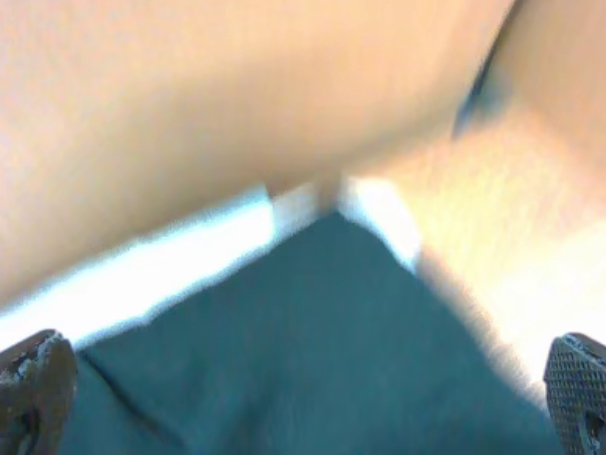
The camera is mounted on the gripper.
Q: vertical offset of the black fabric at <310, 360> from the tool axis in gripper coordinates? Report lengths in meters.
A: 0.175 m down.
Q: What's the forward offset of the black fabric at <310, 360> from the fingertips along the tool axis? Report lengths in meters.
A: ~0.176 m.
